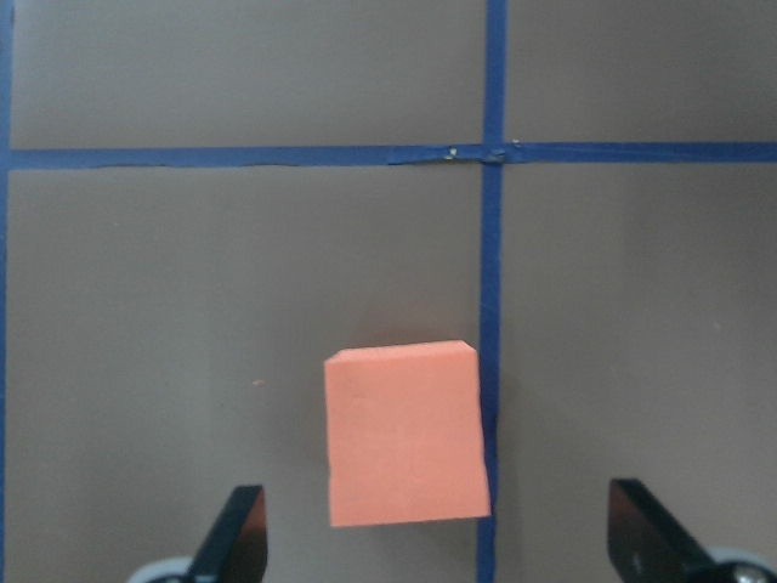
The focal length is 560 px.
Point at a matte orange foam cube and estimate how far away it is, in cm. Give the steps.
Position in the image: (403, 403)
Endpoints: (328, 439), (481, 427)
Size in the image = √((481 - 328)² + (439 - 427)²) = 153 px
Real size ≈ 5.8 cm
Distance from the camera = focal length · real size / size in the image = 560 · 5.8 / 153 = 21.2 cm
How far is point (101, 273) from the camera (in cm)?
27.5
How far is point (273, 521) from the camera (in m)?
0.272
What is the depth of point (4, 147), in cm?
27.7
